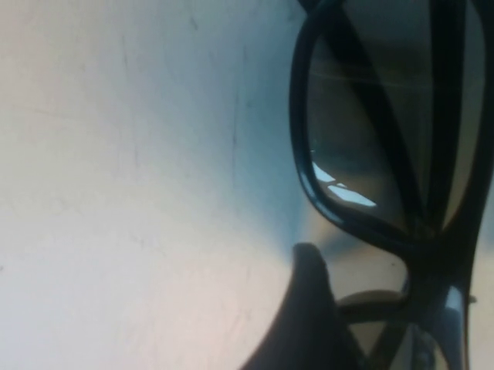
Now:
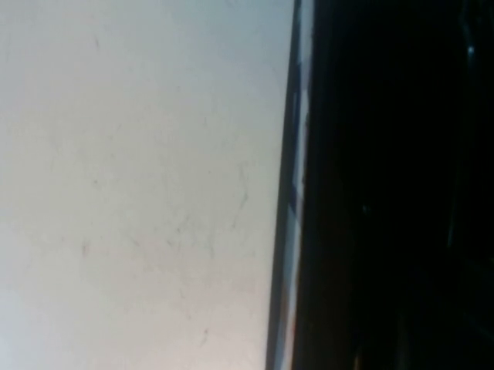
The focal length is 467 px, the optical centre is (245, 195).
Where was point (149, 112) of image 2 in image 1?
out of view
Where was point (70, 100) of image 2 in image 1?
out of view
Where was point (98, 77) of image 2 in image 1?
out of view
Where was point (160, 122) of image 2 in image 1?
out of view
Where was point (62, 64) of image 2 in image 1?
out of view
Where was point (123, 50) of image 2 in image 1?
out of view
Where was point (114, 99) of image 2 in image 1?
out of view
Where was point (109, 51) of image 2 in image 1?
out of view
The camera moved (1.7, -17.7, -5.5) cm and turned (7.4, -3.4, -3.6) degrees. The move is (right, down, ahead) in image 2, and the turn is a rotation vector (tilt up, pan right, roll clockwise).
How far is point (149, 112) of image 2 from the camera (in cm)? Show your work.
Same point in image 1: out of view, so can't triangulate
Depth ≈ 15.5 cm
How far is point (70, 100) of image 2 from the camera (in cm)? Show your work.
Same point in image 1: out of view, so can't triangulate
Depth ≈ 15.6 cm
